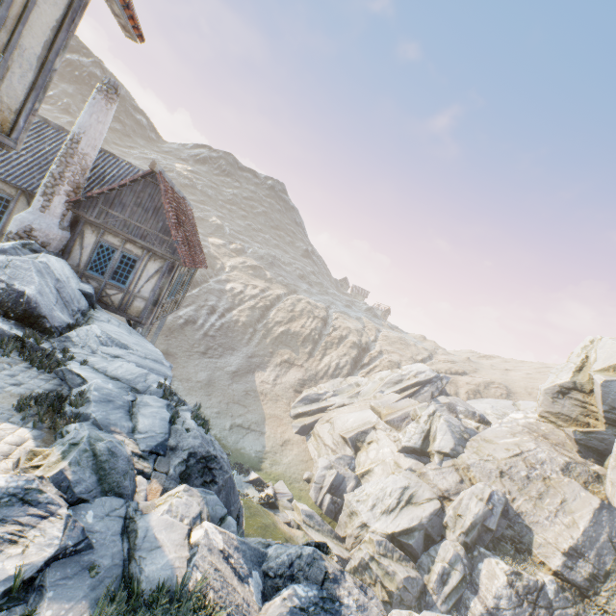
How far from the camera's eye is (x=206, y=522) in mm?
4359

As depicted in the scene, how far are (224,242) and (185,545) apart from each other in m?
66.2

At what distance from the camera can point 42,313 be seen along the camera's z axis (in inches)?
310

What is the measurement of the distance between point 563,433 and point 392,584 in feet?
58.2

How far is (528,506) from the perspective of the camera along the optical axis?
755 inches

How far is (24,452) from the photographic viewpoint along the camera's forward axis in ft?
14.1

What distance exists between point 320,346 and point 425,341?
38.2 m

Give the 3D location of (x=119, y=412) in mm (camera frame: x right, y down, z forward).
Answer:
(-3742, 2077, 6125)

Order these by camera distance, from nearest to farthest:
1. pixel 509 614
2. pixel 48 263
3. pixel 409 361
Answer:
pixel 48 263
pixel 509 614
pixel 409 361

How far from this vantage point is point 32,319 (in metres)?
7.82

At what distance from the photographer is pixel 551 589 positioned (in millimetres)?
15555

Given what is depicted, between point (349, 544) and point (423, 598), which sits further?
point (349, 544)

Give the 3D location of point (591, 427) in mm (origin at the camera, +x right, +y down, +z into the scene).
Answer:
(20664, 8736, 22453)

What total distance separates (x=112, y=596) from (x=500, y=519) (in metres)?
22.7

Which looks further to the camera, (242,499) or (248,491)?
(248,491)

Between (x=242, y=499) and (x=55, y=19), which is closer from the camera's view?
(x=55, y=19)

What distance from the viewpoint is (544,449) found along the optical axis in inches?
866

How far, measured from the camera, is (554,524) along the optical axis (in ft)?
58.4

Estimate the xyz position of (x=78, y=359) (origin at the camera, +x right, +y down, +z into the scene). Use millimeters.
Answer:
(-5599, 1256, 7512)

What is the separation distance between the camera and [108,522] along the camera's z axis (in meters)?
3.85

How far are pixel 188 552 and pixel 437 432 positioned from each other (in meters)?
25.5

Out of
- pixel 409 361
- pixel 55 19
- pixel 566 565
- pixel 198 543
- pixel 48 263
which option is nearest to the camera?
pixel 198 543

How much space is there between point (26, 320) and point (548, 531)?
1032 inches
